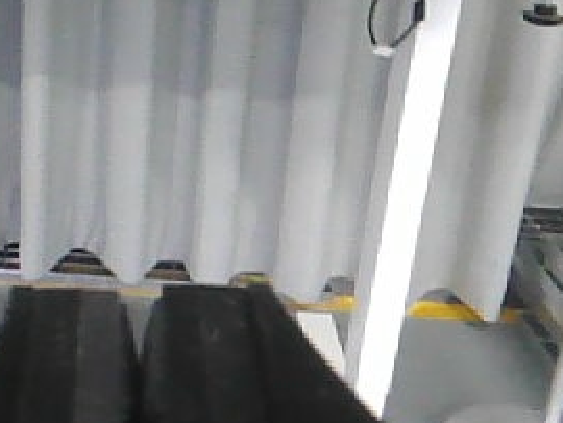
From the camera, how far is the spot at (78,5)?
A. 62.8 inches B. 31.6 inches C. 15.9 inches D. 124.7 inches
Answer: A
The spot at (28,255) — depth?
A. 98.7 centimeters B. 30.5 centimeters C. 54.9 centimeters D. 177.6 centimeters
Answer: D
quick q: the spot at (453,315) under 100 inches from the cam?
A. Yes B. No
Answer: A
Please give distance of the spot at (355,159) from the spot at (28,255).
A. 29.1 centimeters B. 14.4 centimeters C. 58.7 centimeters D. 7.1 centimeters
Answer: C
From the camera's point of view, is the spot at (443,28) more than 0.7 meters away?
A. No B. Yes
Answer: B
